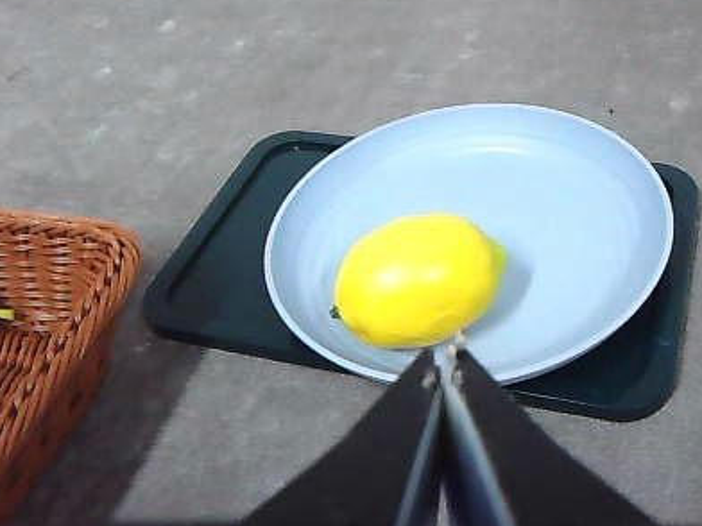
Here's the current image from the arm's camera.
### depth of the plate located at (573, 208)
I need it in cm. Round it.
about 41 cm

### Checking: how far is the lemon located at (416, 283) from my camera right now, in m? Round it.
about 0.34 m

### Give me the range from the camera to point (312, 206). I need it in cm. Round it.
about 43 cm

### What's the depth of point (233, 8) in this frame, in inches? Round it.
about 27 in

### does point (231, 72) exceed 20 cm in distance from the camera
yes

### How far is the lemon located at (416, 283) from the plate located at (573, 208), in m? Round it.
about 0.12 m

